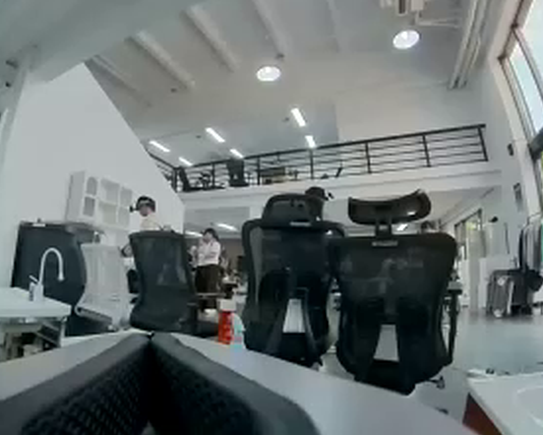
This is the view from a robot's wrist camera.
Relative to the camera, the point at (36, 306) sits at a depth of 124 cm.
Measured point to point, the point at (50, 319) and the point at (91, 191) are 237 cm apart.
Of the point at (91, 191) and the point at (398, 105), the more distant from the viewpoint is the point at (398, 105).
The point at (36, 306) lies at a distance from the point at (398, 105) of about 632 cm.
The distance from the camera to the point at (164, 65) comes out to 603 cm.
